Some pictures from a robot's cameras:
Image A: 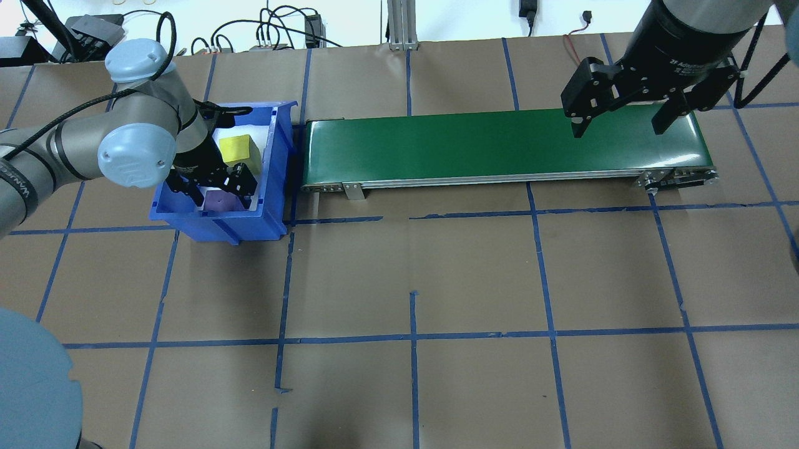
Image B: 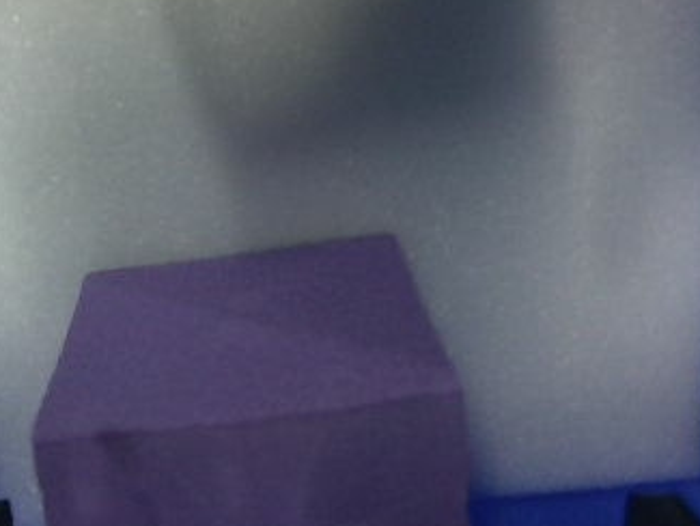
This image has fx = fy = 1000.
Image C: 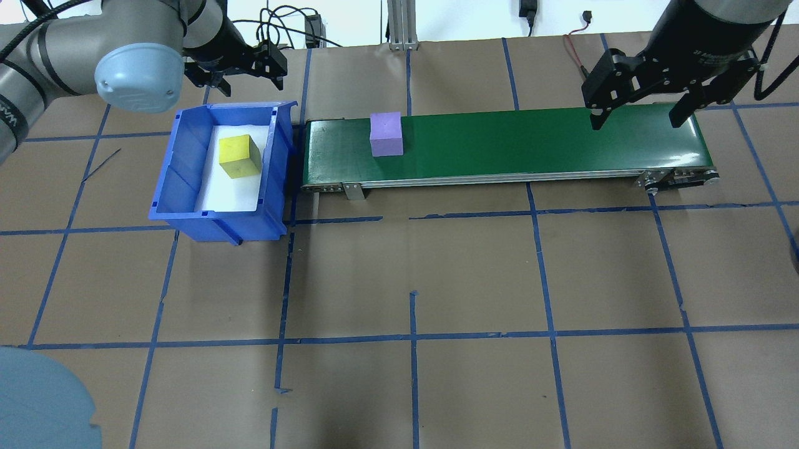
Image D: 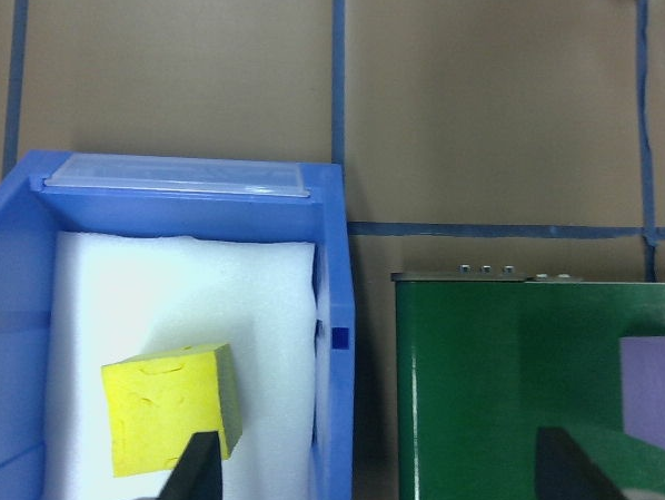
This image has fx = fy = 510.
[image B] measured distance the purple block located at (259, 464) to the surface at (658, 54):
10.3 cm.
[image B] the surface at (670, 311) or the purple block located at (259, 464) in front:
The purple block located at (259, 464).
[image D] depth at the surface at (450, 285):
31.3 cm.
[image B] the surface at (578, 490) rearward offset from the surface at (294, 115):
3.6 cm.
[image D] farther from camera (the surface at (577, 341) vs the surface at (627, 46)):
The surface at (627, 46).
